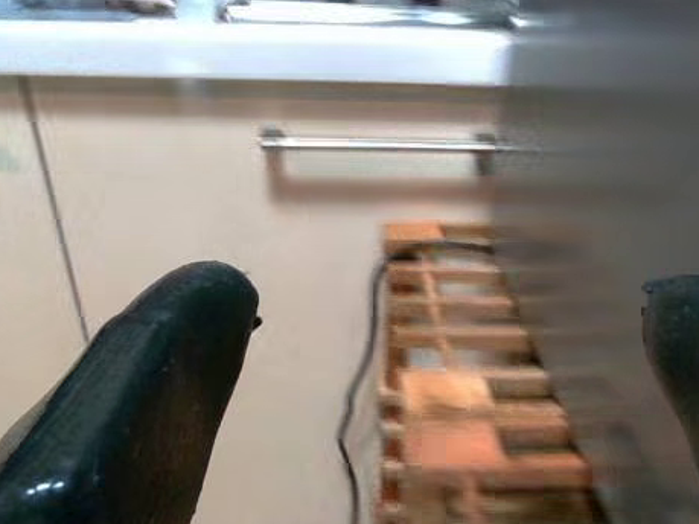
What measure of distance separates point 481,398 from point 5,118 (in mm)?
451

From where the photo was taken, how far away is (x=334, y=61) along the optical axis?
0.49 metres

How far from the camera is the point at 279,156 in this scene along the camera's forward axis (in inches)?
21.17

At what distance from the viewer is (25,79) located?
0.51 meters

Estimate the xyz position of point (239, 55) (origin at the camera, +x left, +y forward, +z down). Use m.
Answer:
(0.087, 0.487, -0.165)

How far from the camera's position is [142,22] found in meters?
0.51

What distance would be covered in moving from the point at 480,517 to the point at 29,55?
18.33 inches

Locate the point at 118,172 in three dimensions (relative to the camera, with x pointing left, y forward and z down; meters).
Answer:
(0.202, 0.549, -0.079)

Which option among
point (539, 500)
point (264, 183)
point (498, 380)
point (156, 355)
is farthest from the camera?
point (264, 183)

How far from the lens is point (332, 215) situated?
56.5 cm

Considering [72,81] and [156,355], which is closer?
[156,355]

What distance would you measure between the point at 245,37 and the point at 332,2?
0.09 metres

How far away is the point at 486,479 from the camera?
30.1 cm

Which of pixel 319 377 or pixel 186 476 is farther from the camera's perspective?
pixel 319 377

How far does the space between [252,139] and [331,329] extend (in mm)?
208

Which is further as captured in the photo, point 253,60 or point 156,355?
point 253,60

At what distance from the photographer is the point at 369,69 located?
1.608 feet

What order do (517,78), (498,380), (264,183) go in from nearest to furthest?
(498,380)
(517,78)
(264,183)

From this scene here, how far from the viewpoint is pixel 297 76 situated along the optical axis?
493mm

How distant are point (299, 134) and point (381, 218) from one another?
0.11 meters

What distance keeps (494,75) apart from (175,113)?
0.27m

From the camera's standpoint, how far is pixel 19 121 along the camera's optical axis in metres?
0.53

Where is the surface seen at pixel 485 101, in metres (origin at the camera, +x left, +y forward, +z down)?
(-0.115, 0.508, -0.137)
